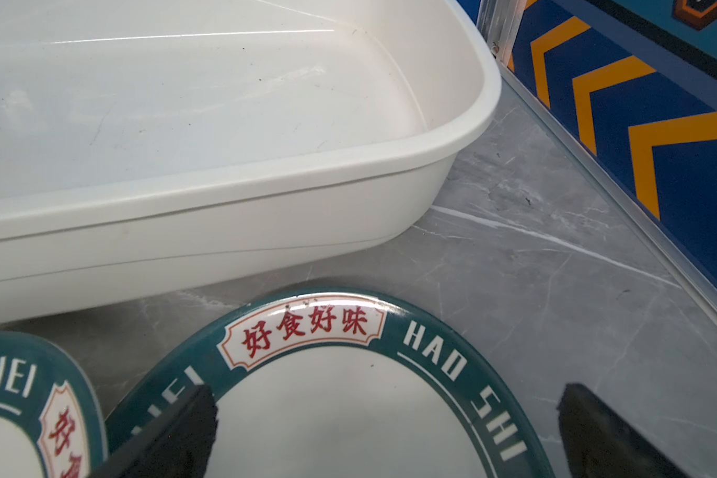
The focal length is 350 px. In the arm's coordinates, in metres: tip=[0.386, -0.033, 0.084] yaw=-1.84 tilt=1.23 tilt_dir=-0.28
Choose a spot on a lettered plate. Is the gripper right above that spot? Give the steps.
Lettered plate: pixel (357, 445)
Where the gripper would land: (375, 460)
Error right in the picture ≈ -0.008 m
Error up in the picture ≈ 0.005 m
Picture right, in the arm's axes = (cos(yaw), sin(yaw)) = (cos(-1.84), sin(-1.84)) = (-0.266, -0.964)
Picture up, in the arm's axes = (-sin(yaw), cos(yaw)) = (0.964, -0.266)
Move = error right × picture right + error up × picture up = -0.008 × (-0.266, -0.964) + 0.005 × (0.964, -0.266) = (0.007, 0.006) m
Goal = tip + move = (0.386, -0.033) + (0.007, 0.006) = (0.393, -0.027) m
Distance to move = √(0.007² + 0.006²) = 0.009 m
Lined up (within 0.02 m)? 0.009 < 0.02, so yes
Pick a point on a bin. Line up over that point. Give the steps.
Bin: pixel (200, 191)
Where the gripper would land: (375, 460)
Error right in the picture ≈ -0.061 m
Error up in the picture ≈ 0.055 m
Picture right, in the arm's axes = (cos(yaw), sin(yaw)) = (cos(-1.84), sin(-1.84)) = (-0.266, -0.964)
Picture up, in the arm's axes = (-sin(yaw), cos(yaw)) = (0.964, -0.266)
Move = error right × picture right + error up × picture up = -0.061 × (-0.266, -0.964) + 0.055 × (0.964, -0.266) = (0.069, 0.044) m
Goal = tip + move = (0.386, -0.033) + (0.069, 0.044) = (0.455, 0.011) m
Distance to move = √(0.069² + 0.044²) = 0.082 m
Lined up before moving (within 0.02 m)? 0.082 ≥ 0.02, so no
